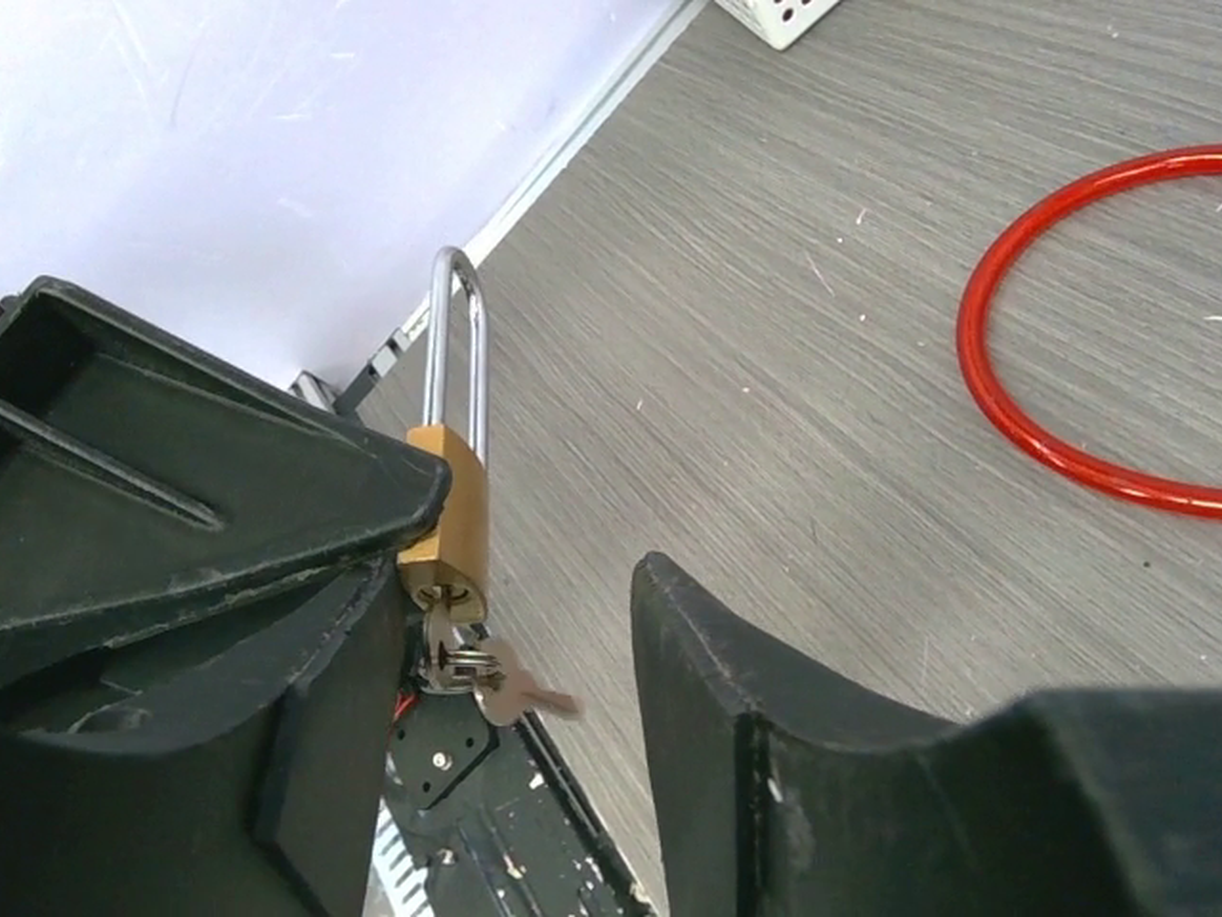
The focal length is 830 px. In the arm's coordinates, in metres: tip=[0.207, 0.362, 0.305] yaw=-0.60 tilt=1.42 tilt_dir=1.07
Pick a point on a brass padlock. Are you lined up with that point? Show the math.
Brass padlock: pixel (447, 558)
Going straight down, the gripper lands at: (513, 568)
Gap right in the picture ≈ 0.001 m
Gap up in the picture ≈ -0.005 m
Picture right, in the arm's axes = (cos(yaw), sin(yaw)) = (cos(-0.60), sin(-0.60)) = (0.825, -0.565)
Picture up, in the arm's axes = (-sin(yaw), cos(yaw)) = (0.565, 0.825)
Move = gap right · picture right + gap up · picture up = 0.001 · (0.825, -0.565) + (-0.005) · (0.565, 0.825) = (-0.002, -0.005) m
Goal = tip + move = (0.207, 0.362) + (-0.002, -0.005) = (0.205, 0.357) m
Length of the move = √((-0.002)² + (-0.005)²) = 0.005 m
Lined up (within 0.02 m)? 0.005 < 0.02, so yes
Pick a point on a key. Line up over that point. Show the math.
Key: pixel (508, 692)
Going straight down, the gripper lands at: (513, 568)
Gap right in the picture ≈ -0.009 m
Gap up in the picture ≈ -0.019 m
Picture right, in the arm's axes = (cos(yaw), sin(yaw)) = (cos(-0.60), sin(-0.60)) = (0.825, -0.565)
Picture up, in the arm's axes = (-sin(yaw), cos(yaw)) = (0.565, 0.825)
Move = gap right · picture right + gap up · picture up = -0.009 · (0.825, -0.565) + (-0.019) · (0.565, 0.825) = (-0.018, -0.011) m
Goal = tip + move = (0.207, 0.362) + (-0.018, -0.011) = (0.189, 0.351) m
Length of the move = √((-0.018)² + (-0.011)²) = 0.021 m
Already lined up (within 0.02 m)? 0.021 ≥ 0.02, so no
